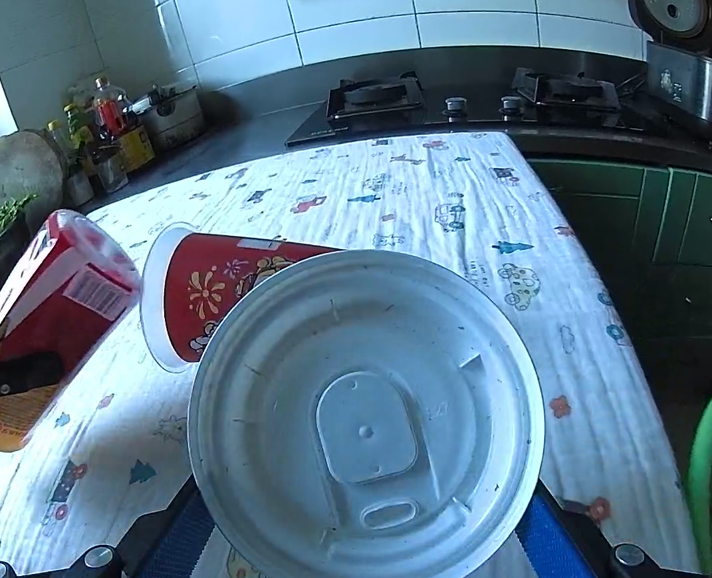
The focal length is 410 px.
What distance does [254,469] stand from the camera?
3.85 inches

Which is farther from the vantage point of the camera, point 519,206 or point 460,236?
point 519,206

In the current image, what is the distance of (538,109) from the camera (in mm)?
721

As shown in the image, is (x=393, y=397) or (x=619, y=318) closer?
(x=393, y=397)

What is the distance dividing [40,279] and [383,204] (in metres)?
0.304

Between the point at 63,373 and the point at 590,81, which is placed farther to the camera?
the point at 590,81

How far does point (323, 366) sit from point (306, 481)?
3.1 cm

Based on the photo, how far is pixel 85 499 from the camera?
0.177 m

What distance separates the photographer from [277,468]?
9.9 centimetres

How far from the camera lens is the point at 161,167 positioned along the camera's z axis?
34.15 inches

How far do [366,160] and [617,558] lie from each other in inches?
19.89

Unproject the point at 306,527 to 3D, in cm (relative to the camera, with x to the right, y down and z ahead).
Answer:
(-1.3, 6.0, 9.2)

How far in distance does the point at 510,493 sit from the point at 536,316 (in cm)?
16.7

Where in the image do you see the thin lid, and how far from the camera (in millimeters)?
[369, 424], 102 millimeters

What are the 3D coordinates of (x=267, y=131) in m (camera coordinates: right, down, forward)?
(-0.197, -0.364, 0.872)

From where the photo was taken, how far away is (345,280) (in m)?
0.107

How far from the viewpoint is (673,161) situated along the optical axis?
55.0 cm

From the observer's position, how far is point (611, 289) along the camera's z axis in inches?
28.68
